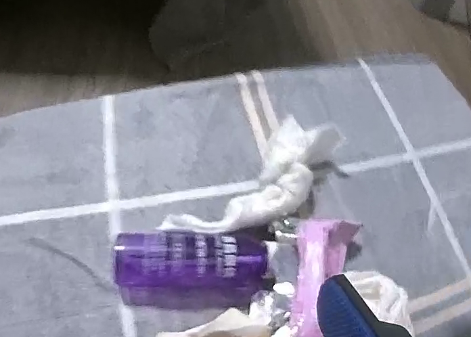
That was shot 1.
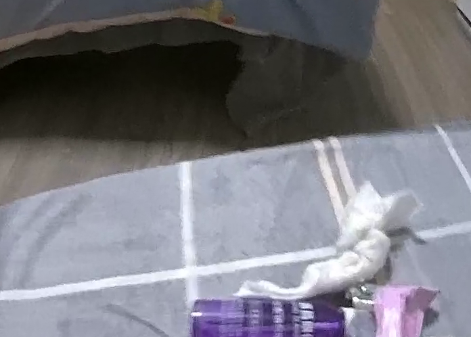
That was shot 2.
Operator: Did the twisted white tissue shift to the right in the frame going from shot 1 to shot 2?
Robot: Yes.
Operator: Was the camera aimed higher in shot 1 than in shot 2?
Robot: No.
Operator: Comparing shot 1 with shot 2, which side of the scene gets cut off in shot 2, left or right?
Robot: Right.
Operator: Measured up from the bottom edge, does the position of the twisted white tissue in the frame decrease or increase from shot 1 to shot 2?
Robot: Decrease.
